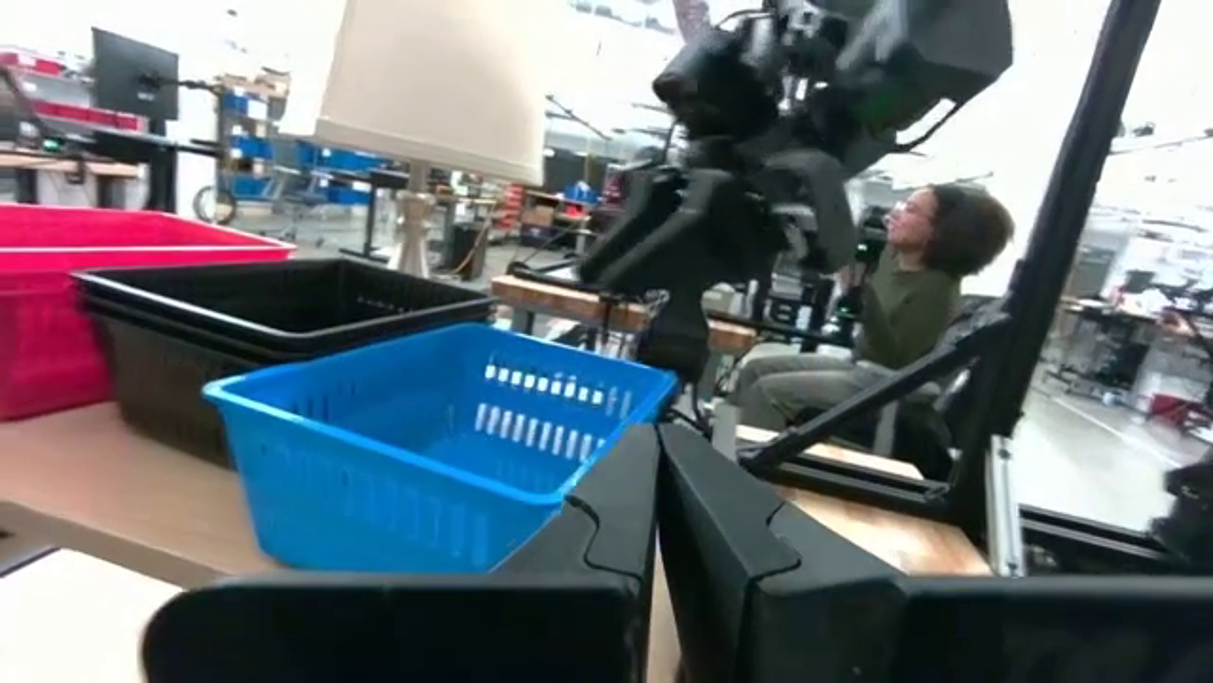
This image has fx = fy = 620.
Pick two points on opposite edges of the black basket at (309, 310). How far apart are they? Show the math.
Physical size: about 16.0 cm
Edge pixels: (127, 308), (491, 308)
Size in the image = 491 - 127 = 364 px
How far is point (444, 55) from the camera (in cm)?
53.0
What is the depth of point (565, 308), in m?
1.898
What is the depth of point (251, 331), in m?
0.212
